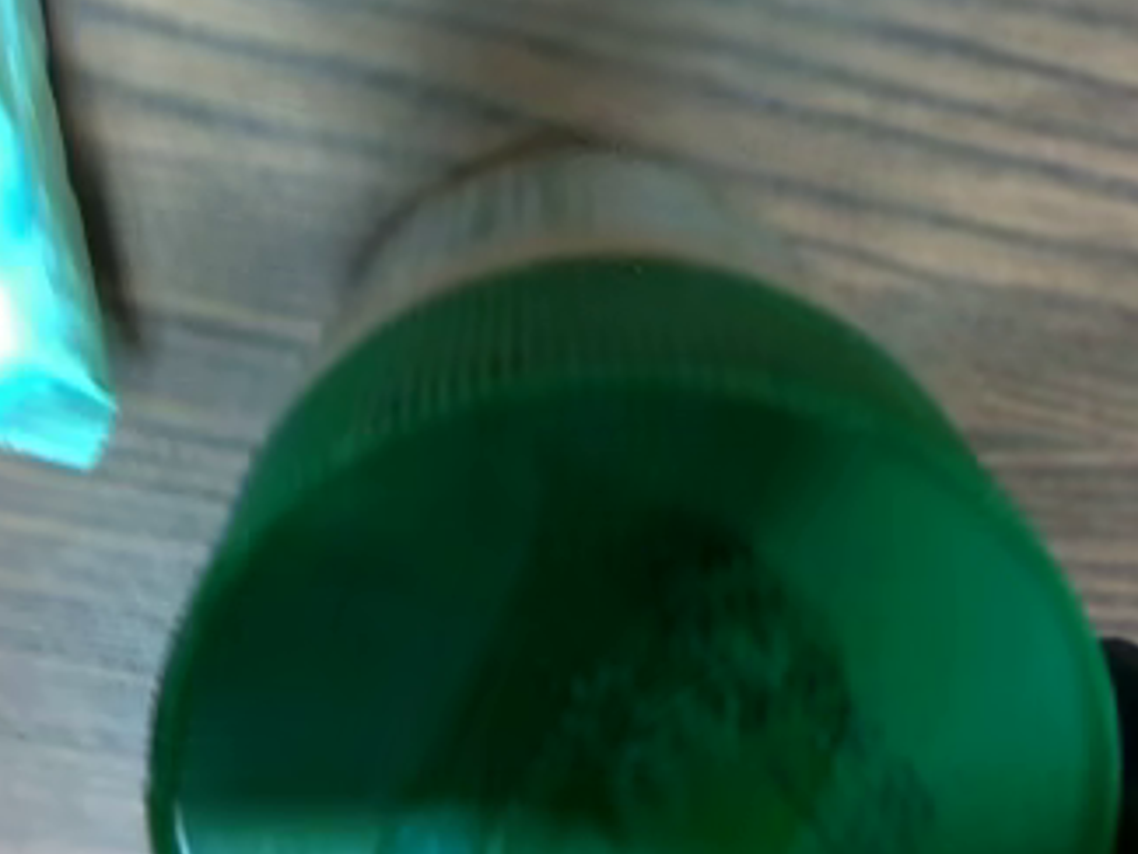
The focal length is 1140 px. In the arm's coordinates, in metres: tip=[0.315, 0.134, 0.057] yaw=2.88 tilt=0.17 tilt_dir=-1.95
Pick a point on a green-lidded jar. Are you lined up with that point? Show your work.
Green-lidded jar: at (635, 649)
Spot straight below the gripper: (516, 692)
Offset right in the image ≈ 0.006 m
Offset up in the image ≈ 0.018 m
Image right, in the arm's axes = (cos(yaw), sin(yaw)) = (cos(2.88), sin(2.88)) = (-0.966, 0.259)
Image up, in the arm's axes = (-sin(yaw), cos(yaw)) = (-0.259, -0.966)
Move = offset right × image right + offset up × image up = 0.006 × (-0.966, 0.259) + 0.018 × (-0.259, -0.966) = (-0.010, -0.016) m
New position = tip + move = (0.315, 0.134) + (-0.010, -0.016) = (0.305, 0.118) m
Length of the move = √((-0.010)² + (-0.016)²) = 0.019 m
Lined up (within 0.02 m)? 0.019 < 0.02, so yes
